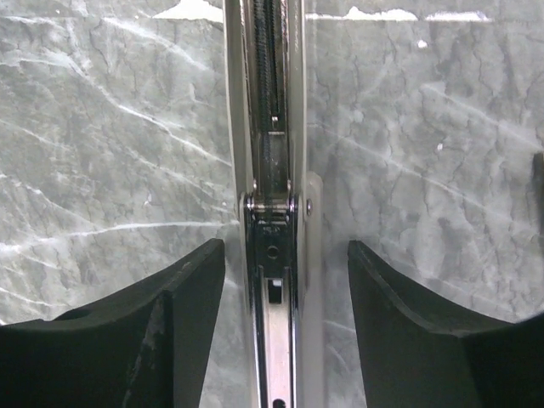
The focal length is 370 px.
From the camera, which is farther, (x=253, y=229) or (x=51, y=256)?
(x=51, y=256)

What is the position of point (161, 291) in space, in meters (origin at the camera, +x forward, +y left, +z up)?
(0.092, 0.027, -0.021)

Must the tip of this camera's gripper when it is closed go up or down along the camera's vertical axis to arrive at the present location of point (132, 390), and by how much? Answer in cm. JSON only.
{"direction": "down", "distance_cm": 1.7}

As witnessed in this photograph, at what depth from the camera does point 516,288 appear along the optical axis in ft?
0.478

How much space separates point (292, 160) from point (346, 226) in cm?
4.1

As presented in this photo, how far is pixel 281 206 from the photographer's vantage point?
123 millimetres

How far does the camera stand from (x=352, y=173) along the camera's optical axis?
140 mm

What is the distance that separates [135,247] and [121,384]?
0.351ft

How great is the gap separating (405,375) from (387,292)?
0.91 inches

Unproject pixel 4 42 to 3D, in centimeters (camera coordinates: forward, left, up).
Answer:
(14.5, 10.0, 6.1)

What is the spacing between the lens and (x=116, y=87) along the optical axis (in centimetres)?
14.4

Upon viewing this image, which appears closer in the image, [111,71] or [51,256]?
[111,71]

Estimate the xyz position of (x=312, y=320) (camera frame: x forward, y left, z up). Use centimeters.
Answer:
(16.7, -1.9, -5.3)

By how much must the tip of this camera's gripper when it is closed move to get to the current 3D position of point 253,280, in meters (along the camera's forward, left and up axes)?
(-0.017, 0.011, -0.009)

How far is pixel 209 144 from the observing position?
0.146 metres

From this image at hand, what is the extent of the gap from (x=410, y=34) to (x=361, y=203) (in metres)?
0.063

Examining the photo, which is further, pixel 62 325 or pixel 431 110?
pixel 431 110

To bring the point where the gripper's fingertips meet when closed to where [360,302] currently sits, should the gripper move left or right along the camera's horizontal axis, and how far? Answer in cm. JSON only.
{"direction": "right", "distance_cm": 2.3}

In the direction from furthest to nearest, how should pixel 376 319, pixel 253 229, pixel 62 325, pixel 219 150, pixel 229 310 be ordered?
pixel 229 310, pixel 219 150, pixel 253 229, pixel 376 319, pixel 62 325

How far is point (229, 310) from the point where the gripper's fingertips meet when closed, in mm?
46

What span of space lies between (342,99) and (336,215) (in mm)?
45

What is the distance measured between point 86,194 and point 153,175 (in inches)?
1.28

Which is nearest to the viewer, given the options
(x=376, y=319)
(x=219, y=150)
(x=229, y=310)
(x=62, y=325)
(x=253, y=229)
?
(x=62, y=325)

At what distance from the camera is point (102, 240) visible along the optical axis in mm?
169

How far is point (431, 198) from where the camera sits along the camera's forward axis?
0.455 feet

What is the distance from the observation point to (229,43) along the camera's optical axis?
12.9cm

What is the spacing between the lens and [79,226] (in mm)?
169
